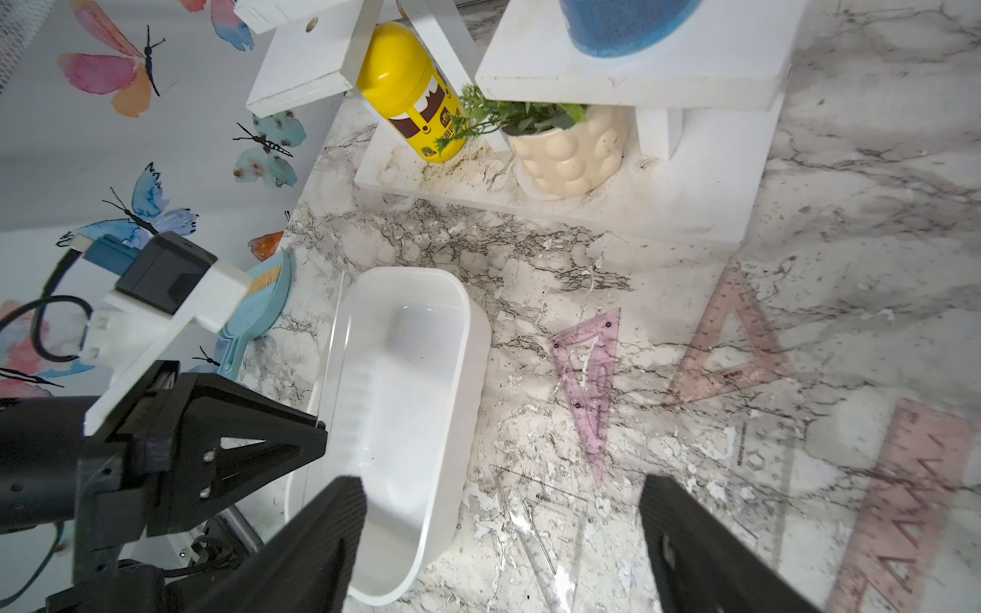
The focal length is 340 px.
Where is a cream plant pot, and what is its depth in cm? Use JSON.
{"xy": [570, 158], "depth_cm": 27.0}
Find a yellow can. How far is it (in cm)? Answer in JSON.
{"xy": [400, 81], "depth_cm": 31.5}
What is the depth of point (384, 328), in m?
0.38
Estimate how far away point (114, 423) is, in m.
0.15
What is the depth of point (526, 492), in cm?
28.2
